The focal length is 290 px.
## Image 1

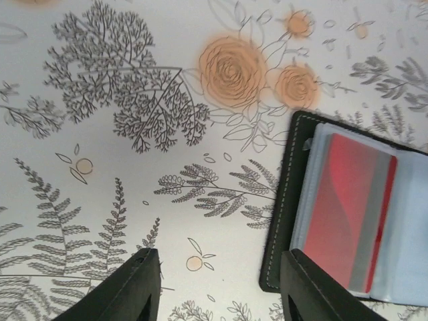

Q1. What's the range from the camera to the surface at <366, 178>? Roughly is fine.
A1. Approximately 7 in.

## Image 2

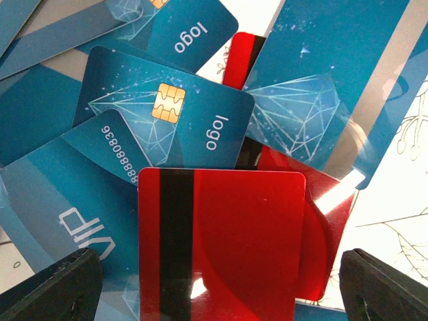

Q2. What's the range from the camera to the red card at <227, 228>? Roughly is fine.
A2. Approximately 4 in.

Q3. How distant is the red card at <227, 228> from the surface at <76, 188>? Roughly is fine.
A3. Approximately 2 in.

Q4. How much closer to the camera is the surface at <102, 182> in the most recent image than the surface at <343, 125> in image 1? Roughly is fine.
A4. 3 in.

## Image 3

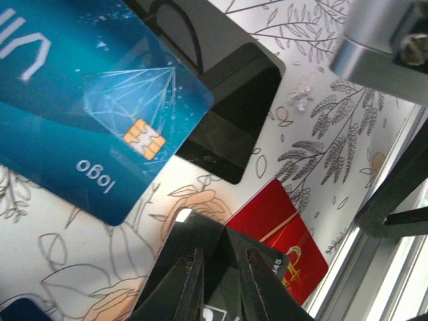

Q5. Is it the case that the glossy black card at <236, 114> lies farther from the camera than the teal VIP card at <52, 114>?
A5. Yes.

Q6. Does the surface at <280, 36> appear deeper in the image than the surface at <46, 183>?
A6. Yes.

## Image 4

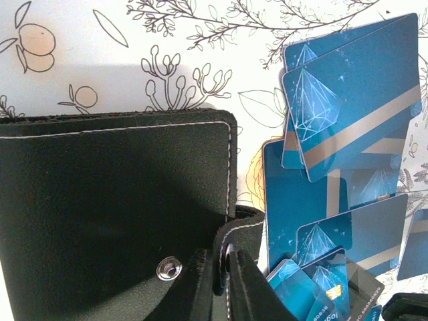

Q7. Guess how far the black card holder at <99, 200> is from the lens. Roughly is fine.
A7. Approximately 3 in.

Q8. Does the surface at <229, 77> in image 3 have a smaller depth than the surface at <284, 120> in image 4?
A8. Yes.

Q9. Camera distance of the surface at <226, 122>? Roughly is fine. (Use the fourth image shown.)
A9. Approximately 4 in.

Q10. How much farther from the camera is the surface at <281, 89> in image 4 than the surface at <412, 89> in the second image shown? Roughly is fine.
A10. 1 in.

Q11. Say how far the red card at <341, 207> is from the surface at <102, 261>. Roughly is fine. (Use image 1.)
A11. Approximately 5 in.

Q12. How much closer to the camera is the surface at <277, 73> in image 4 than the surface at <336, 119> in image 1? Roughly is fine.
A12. 2 in.

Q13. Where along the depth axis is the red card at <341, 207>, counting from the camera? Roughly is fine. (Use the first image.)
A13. Approximately 7 in.

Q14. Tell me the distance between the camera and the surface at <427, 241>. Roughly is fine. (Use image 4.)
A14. Approximately 8 in.

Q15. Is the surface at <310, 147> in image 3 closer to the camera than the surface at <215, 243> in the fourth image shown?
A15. No.

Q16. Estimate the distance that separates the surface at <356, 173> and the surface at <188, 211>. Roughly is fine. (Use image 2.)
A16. Approximately 2 in.

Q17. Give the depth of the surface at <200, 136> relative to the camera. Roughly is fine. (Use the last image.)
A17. Approximately 4 in.

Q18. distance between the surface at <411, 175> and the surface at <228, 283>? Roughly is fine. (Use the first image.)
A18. Approximately 5 in.

